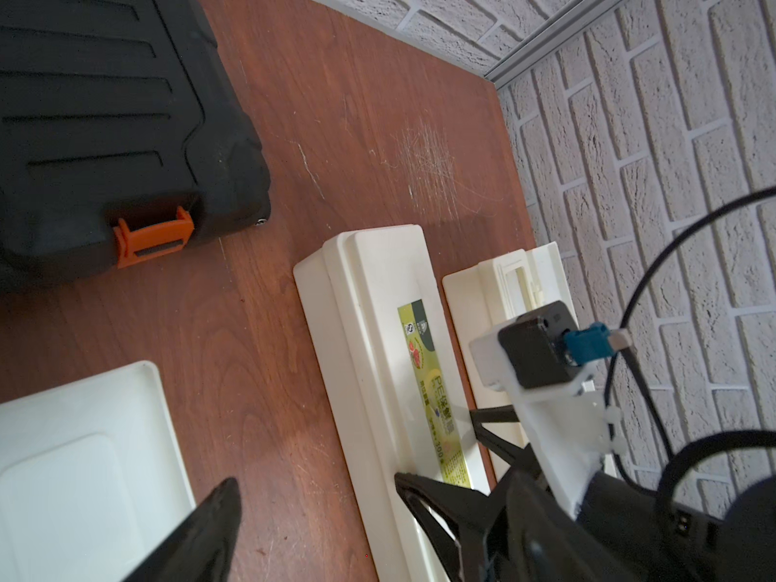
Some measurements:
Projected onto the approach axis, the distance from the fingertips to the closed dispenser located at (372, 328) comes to 5.1 inches.
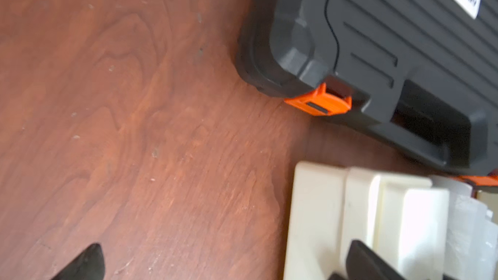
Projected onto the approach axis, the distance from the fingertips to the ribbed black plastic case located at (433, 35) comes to 6.0 inches.
